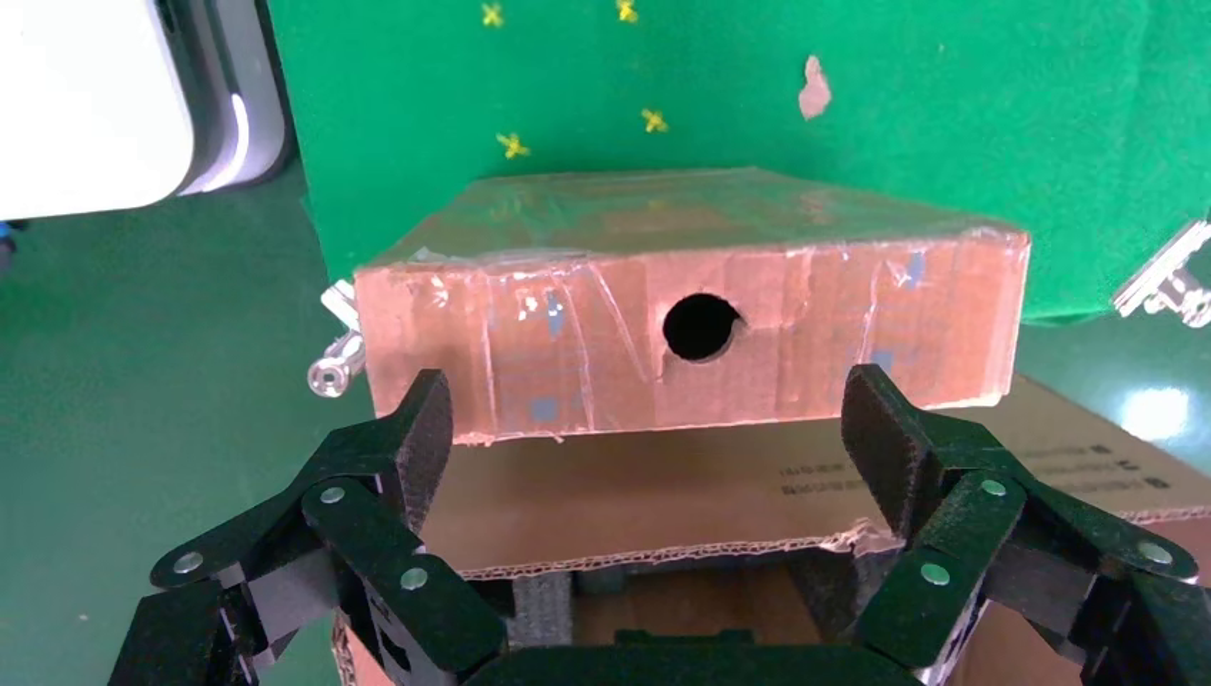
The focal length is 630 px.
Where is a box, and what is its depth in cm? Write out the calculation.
Location: (620, 300)
Endpoints: (361, 320), (1024, 271)
Span in the image = √((1024 − 361)² + (320 − 271)²) = 665 px
Physical span ≈ 16.4 cm
Depth = focal length × physical span ÷ span in the image = 630 × 16.4 ÷ 665 = 15.5 cm
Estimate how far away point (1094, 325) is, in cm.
39.8
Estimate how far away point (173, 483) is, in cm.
44.1
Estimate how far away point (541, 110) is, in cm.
34.6
